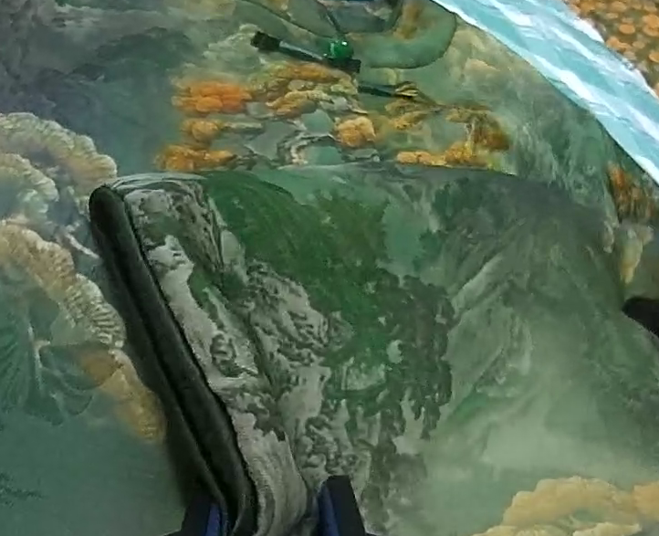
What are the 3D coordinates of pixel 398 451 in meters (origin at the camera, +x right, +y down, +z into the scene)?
(0.016, 0.040, 0.119)

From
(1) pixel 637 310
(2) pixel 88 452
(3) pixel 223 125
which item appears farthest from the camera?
(1) pixel 637 310

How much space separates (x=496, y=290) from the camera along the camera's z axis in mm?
163

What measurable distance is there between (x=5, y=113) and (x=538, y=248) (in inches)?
6.73

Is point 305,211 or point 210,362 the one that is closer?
point 210,362

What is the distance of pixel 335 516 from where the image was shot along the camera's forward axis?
90mm

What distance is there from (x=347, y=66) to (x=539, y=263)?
4.40 inches

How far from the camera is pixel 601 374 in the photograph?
0.538 ft

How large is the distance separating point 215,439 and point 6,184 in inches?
2.97

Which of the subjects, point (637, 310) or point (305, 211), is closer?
point (305, 211)

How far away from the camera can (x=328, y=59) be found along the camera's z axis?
0.716 ft

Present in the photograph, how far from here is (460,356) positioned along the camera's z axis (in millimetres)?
144

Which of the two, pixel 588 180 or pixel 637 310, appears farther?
pixel 588 180

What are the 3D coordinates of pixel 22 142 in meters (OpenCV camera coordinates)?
(-0.075, -0.034, 0.122)

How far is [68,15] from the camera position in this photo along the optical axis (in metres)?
0.16

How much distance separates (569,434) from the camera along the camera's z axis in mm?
143

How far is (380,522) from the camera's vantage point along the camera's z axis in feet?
0.35

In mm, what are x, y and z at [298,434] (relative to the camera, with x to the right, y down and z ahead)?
(-6, 32, 106)

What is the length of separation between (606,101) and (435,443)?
0.59 metres

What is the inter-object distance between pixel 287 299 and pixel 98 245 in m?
0.04

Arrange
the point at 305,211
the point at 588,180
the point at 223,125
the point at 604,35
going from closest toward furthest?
1. the point at 305,211
2. the point at 223,125
3. the point at 588,180
4. the point at 604,35

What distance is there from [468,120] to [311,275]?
143mm

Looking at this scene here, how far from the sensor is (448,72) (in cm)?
26.6
